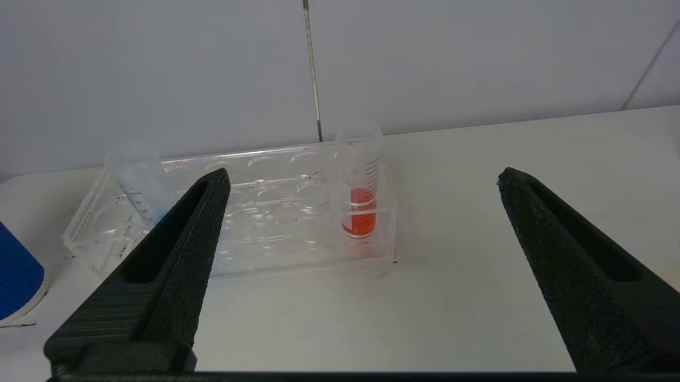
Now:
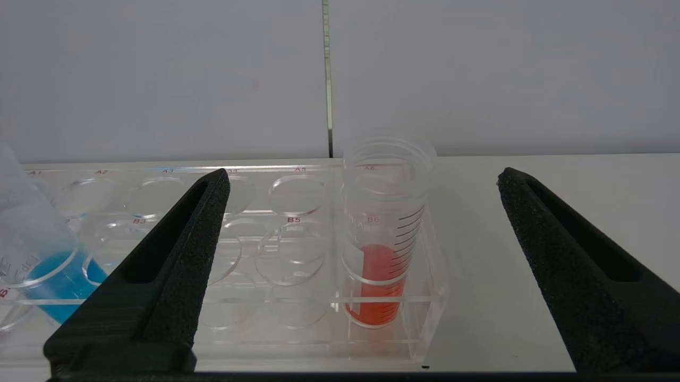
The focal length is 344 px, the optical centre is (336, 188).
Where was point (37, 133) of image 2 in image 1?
[103, 137]
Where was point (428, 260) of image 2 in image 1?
[396, 201]
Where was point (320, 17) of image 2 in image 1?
[309, 40]
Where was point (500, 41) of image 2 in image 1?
[436, 47]
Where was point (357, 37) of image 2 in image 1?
[336, 52]
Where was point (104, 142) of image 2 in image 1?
[153, 139]
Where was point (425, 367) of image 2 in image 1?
[394, 262]
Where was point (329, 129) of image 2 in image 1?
[317, 119]
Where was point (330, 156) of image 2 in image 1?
[323, 137]
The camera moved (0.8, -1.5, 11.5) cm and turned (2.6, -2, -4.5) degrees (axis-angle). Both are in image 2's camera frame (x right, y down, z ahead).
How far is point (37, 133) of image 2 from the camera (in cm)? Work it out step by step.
Match in image 1: (103, 137)
Lens distortion: small
Without the rotation = (103, 137) rotated by (-2.6, 2, 4.5) degrees = (126, 137)
Disparity in x = 126 − 37 = 89 px
Pixels from centre = 126 − 336 = -210 px
Depth = (focal length × move right − pixels from centre × move ahead) ÷ disparity = (344 × 0.8 − (-210) × 11.5) ÷ 89 = (275.2 − (-2415)) ÷ 89 = 2690.2 ÷ 89 = 30.2 cm
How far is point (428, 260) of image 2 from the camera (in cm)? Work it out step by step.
Match in image 1: (396, 201)
Lens distortion: small
Without the rotation = (396, 201) rotated by (-2.6, 2, 4.5) degrees = (407, 222)
Disparity in y = 222 − 260 = -38 px
Pixels from centre = 222 − 188 = 34 px
Depth = (focal length × move down − pixels from centre × move ahead) ÷ disparity = (344 × (-1.5) − 34 × 11.5) ÷ (-38) = (-516 − 391) ÷ (-38) = -907 ÷ (-38) = 23.9 cm
